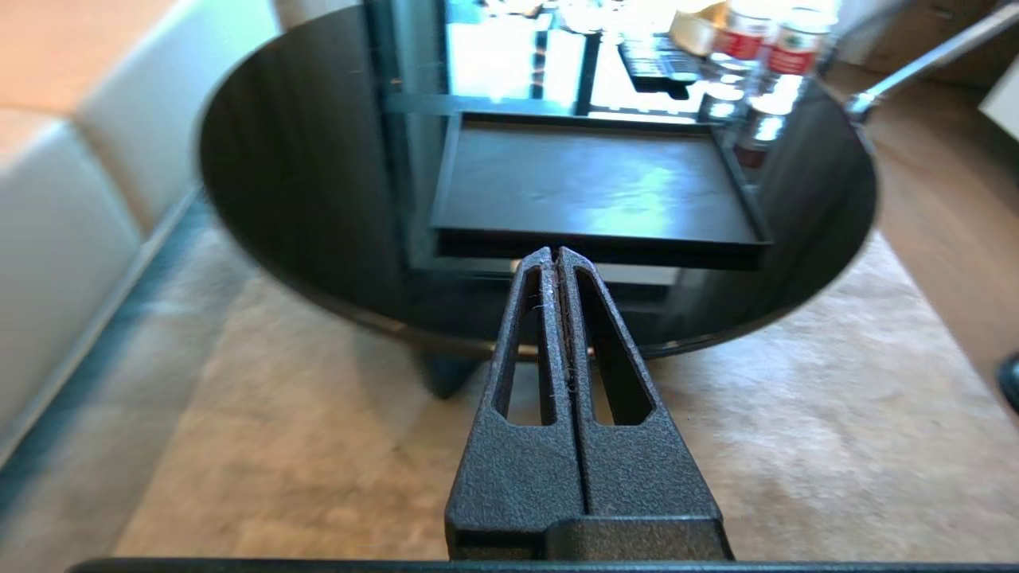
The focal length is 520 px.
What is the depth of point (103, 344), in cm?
99.3
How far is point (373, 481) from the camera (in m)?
0.83
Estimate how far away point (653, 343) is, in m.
0.47
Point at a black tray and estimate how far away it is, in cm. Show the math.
Position in the image: (617, 189)
Edge pixels: (439, 183), (753, 197)
Size in pixels = sqrt((753 - 439)^2 + (197 - 183)^2) = 314 px
True size ≈ 36.7 cm
Depth = focal length * true size / size in pixels = 520 * 36.7 / 314 = 60.8 cm
